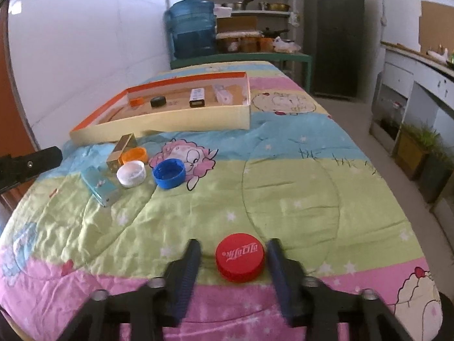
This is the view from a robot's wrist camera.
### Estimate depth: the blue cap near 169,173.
I'd estimate 18.6 cm.

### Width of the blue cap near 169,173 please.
That'd be about 3.0 cm.

